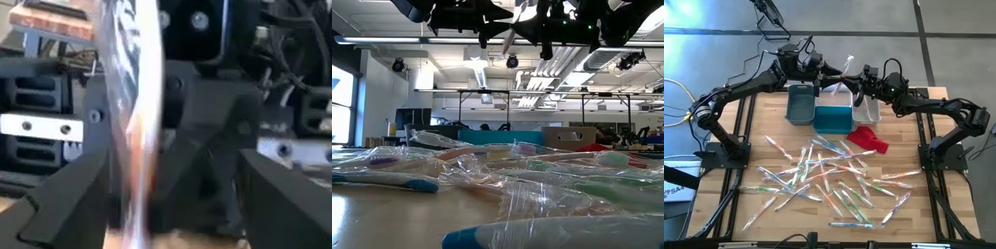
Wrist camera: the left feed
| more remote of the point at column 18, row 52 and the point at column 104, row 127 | The point at column 18, row 52 |
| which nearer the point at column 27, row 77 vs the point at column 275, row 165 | The point at column 275, row 165 |
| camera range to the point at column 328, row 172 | 7.8 in |
